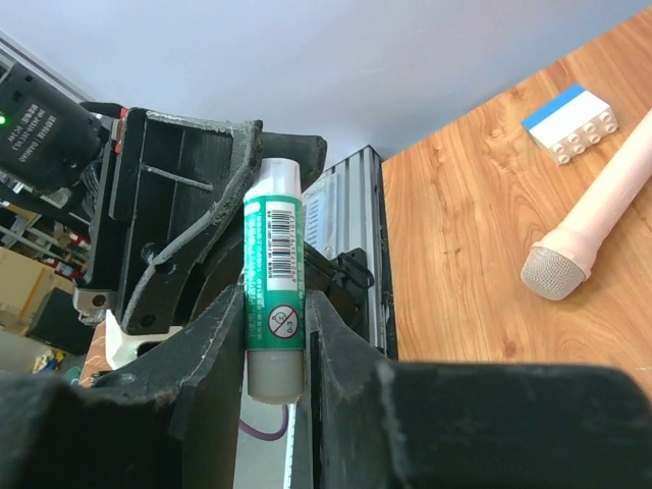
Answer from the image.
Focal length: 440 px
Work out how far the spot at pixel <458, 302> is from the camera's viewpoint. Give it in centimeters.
47
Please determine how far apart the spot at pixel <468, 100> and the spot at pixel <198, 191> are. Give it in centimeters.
57
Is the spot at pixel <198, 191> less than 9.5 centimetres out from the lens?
no
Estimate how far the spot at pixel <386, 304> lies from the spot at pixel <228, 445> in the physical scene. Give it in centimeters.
44
